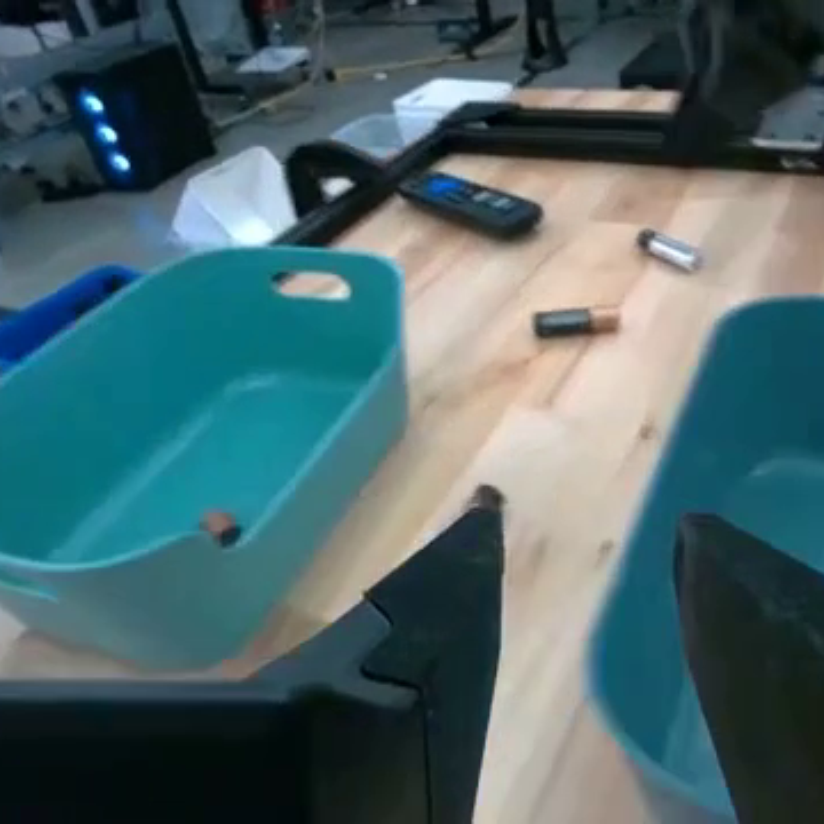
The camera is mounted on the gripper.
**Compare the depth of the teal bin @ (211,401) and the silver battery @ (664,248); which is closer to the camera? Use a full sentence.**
Between the teal bin @ (211,401) and the silver battery @ (664,248), the one more in the foreground is the teal bin.

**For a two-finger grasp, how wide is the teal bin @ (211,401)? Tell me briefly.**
The teal bin @ (211,401) is roughly 21.0 cm across.

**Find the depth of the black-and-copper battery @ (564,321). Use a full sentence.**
The camera is separated from the black-and-copper battery @ (564,321) by 43.2 cm.

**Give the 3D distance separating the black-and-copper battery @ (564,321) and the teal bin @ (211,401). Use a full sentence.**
A straight line from the black-and-copper battery @ (564,321) to the teal bin @ (211,401) would be 20.4 cm long.

